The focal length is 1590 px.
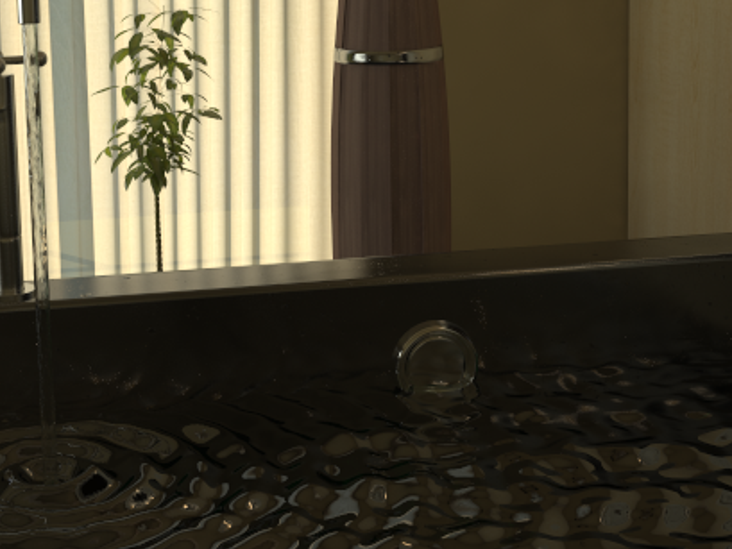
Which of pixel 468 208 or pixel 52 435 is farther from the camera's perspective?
pixel 468 208

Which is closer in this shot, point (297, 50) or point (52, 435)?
point (52, 435)

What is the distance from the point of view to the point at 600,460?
149 centimetres

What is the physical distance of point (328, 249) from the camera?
393 cm

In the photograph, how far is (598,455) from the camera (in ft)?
4.91

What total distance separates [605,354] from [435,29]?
150 cm

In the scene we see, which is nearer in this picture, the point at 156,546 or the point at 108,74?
the point at 156,546

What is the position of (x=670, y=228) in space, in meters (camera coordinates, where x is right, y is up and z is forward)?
(0.72, 0.12, 3.92)

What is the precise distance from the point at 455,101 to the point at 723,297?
2.26 m

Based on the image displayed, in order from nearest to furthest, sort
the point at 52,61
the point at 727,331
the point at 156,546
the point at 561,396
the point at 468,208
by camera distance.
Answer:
the point at 156,546, the point at 561,396, the point at 727,331, the point at 52,61, the point at 468,208

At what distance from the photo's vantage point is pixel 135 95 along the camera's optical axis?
306cm

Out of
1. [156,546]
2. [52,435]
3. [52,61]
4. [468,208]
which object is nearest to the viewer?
[156,546]

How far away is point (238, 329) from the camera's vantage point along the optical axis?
5.34 ft

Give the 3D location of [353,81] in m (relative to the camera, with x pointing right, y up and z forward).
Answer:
(-0.02, 0.38, 3.12)

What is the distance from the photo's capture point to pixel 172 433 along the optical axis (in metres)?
1.55

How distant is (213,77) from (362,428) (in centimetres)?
231

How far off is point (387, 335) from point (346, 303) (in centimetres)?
6

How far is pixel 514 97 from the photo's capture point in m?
4.01

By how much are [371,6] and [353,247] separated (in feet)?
1.58

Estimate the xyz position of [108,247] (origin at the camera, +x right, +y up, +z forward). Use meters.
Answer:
(-0.62, 0.06, 3.80)

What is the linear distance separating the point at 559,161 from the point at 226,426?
2616 millimetres

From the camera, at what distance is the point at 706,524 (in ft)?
4.43

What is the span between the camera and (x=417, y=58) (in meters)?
3.09
